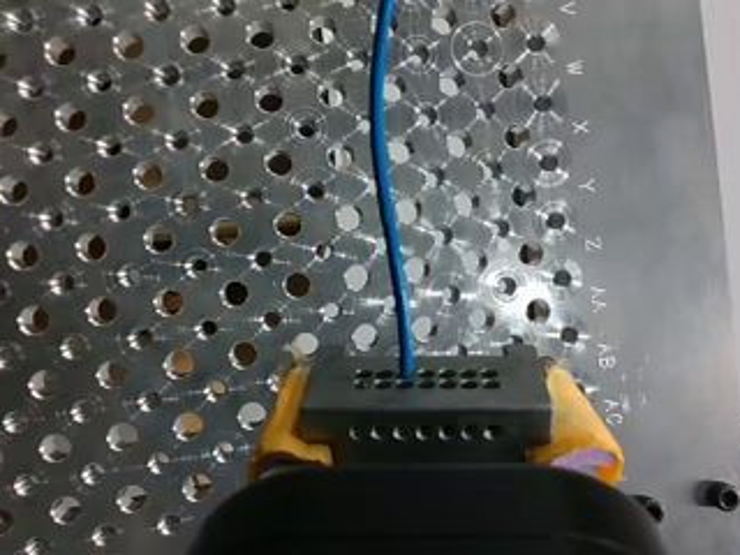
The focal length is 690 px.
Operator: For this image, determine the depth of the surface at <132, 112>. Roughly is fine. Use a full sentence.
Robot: The distance between the camera and the surface at <132, 112> comes out to 22 cm.
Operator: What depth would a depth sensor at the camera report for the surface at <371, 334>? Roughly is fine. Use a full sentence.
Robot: The surface at <371, 334> has a depth from the camera of 23 cm.
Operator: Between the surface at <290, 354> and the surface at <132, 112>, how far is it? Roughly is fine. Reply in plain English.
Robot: Straight-line distance, the surface at <132, 112> to the surface at <290, 354>: 9 cm.
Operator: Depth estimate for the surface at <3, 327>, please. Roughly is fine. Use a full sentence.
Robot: In this image, the depth of the surface at <3, 327> is roughly 22 cm.
